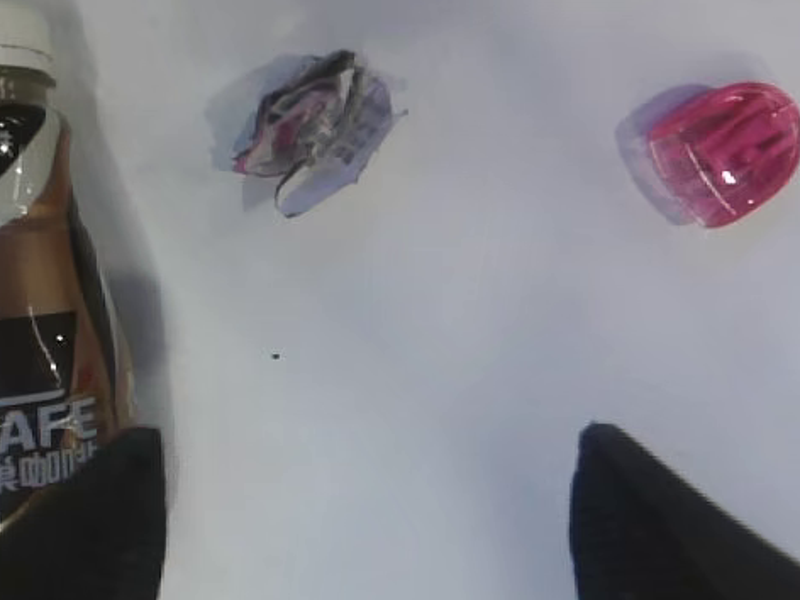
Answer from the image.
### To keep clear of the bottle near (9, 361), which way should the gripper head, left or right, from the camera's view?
Right.

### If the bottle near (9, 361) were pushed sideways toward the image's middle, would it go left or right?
Right.

